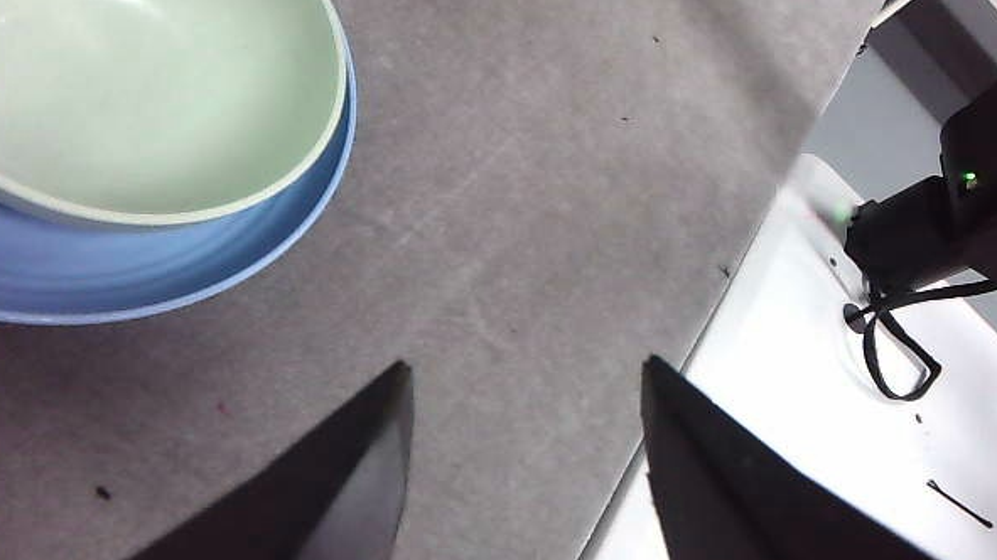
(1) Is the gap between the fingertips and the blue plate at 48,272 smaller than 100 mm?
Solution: no
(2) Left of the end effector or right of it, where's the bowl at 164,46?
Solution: left
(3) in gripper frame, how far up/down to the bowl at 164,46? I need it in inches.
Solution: up 0.9 in
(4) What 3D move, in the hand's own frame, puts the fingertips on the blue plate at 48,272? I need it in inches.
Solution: left 5.5 in, down 1.1 in, forward 3.8 in
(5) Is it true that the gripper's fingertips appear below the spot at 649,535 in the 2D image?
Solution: no
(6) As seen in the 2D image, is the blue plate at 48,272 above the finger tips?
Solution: yes
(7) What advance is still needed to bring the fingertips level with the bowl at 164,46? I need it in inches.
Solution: approx. 7.1 in
